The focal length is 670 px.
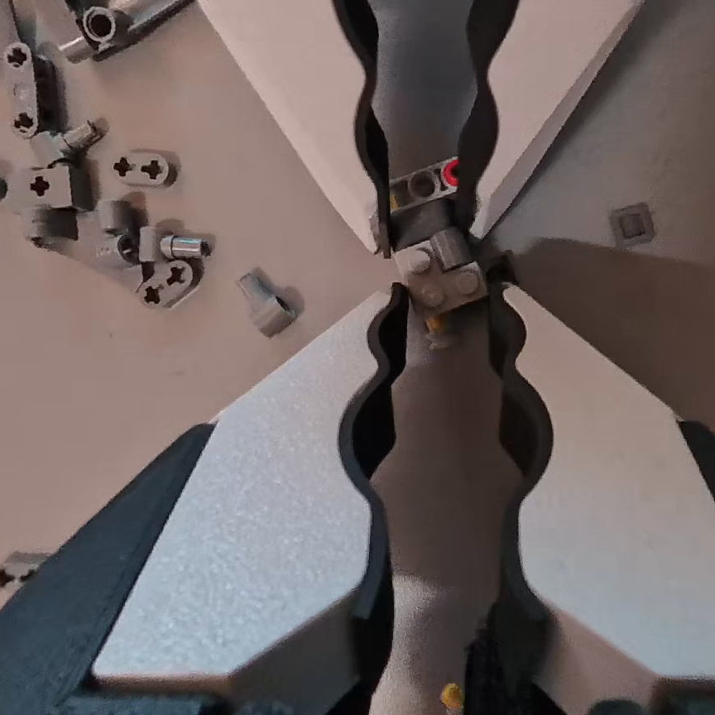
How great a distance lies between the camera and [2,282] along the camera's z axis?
187 millimetres

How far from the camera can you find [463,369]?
157 mm

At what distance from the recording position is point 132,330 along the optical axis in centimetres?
17.8

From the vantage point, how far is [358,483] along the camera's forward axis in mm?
85

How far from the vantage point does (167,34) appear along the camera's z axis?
175mm

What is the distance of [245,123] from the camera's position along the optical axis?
6.71 inches

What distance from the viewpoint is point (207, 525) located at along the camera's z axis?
0.268 ft

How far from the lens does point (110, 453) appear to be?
179mm

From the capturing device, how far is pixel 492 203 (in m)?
0.13
